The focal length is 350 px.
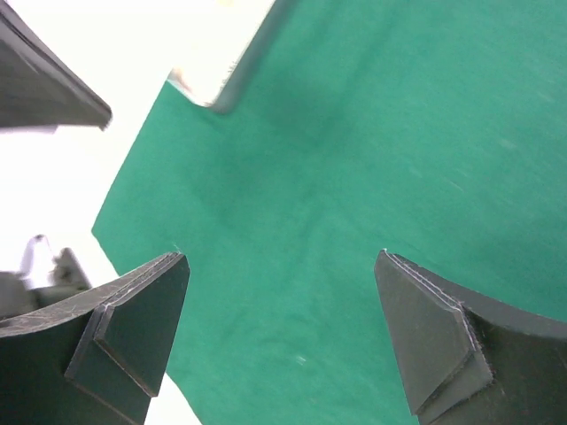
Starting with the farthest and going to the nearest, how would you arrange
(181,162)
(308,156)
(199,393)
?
(181,162), (199,393), (308,156)

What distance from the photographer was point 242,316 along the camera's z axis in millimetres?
360

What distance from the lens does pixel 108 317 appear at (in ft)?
0.271

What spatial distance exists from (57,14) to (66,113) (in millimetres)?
460

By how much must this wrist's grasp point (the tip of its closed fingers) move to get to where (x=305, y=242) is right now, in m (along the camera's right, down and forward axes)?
(0.025, 0.010, 0.179)

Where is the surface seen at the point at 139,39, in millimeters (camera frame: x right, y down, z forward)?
(-210, -254, 509)

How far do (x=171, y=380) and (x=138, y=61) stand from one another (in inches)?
17.21

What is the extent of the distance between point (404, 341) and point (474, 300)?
0.036 metres

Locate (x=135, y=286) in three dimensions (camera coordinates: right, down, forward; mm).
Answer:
(-42, 22, 99)

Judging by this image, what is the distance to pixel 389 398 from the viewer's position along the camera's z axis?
0.897 ft

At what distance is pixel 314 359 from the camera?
312 millimetres

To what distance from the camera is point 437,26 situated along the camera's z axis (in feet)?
0.914

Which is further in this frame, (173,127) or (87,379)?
(173,127)

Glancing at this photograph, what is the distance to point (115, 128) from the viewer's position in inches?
20.61

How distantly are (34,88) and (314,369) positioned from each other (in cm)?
29.5

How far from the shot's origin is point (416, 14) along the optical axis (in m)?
0.288

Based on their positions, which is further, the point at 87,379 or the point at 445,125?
the point at 445,125

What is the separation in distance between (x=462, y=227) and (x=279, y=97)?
0.212 m

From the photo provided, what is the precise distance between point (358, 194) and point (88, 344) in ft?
0.843

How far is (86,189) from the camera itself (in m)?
0.556

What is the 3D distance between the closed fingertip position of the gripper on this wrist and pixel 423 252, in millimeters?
166

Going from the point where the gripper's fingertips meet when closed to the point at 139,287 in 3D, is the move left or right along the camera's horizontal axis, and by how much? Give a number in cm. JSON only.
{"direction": "left", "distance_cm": 3.8}

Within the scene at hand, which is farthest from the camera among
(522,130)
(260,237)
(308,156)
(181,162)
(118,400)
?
(181,162)

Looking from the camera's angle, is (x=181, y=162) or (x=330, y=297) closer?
(x=330, y=297)

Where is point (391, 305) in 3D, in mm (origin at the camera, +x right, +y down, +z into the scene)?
(41, 35, 130)

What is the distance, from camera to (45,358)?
0.061 metres

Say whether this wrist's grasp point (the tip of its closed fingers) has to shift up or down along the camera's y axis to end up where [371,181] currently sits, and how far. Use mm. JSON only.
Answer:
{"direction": "up", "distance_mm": 44}
